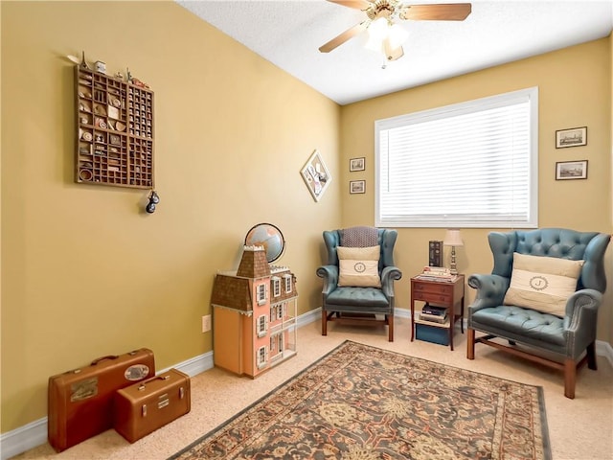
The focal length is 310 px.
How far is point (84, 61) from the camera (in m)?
1.79
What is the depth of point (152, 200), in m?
2.10
